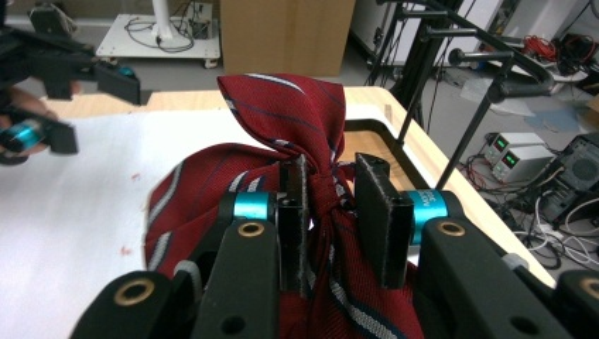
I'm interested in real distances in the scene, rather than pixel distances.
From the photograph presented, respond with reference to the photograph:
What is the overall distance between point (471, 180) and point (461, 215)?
5.095 ft

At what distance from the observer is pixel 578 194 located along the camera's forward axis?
1.175 metres

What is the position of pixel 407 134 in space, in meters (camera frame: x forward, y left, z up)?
(0.502, -0.177, 0.056)

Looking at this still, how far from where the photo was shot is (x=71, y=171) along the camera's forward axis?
0.337m

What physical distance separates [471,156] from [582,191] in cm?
49.3

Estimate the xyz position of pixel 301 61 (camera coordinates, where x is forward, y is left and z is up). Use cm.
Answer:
(183.1, -1.3, 64.1)

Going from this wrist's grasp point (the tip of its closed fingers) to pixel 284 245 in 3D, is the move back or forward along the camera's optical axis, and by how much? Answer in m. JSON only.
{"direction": "back", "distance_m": 0.031}

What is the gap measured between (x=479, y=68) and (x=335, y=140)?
284.2 centimetres

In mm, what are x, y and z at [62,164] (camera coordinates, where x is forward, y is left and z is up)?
(344, 267, 5)

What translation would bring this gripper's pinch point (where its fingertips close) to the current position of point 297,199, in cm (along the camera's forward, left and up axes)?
(-3.0, 0.9, -0.2)

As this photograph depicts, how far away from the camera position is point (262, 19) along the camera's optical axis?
1635 millimetres

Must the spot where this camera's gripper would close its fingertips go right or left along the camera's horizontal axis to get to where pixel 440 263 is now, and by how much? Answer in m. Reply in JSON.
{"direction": "right", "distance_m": 0.019}

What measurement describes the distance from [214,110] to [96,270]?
0.868 ft

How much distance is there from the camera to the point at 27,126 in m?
0.183

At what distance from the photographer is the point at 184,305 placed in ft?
0.197

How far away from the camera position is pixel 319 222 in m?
0.105

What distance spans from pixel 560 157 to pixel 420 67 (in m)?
0.667

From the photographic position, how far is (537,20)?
7.679ft

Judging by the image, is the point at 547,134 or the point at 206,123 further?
the point at 547,134

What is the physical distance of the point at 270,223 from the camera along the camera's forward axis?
0.070m

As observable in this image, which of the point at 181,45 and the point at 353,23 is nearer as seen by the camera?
the point at 181,45

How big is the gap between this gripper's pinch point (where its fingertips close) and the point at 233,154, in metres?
0.048

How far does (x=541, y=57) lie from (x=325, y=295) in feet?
9.685

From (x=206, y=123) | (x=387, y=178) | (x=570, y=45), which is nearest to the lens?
(x=387, y=178)

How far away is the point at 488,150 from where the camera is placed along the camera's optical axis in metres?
1.555

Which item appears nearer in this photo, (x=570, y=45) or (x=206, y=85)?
(x=206, y=85)

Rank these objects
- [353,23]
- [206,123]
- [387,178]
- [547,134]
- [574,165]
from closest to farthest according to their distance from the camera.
[387,178]
[206,123]
[574,165]
[547,134]
[353,23]
